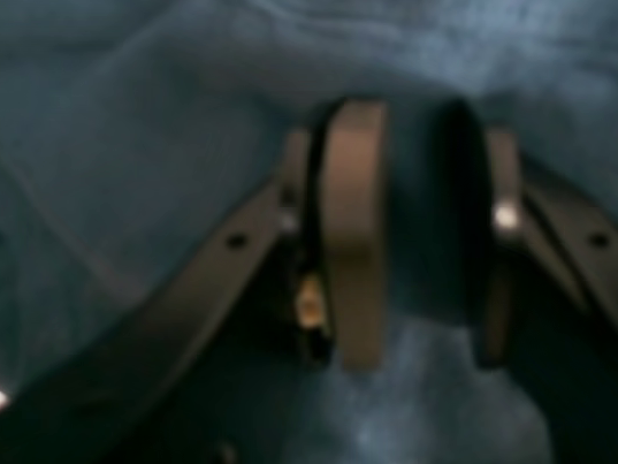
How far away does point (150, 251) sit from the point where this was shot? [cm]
12.9 centimetres
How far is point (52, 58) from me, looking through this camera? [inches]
5.6 inches
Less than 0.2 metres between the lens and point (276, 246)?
yes
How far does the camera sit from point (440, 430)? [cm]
10.9 centimetres
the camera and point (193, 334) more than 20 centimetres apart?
no
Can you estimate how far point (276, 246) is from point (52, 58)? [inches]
3.4 inches
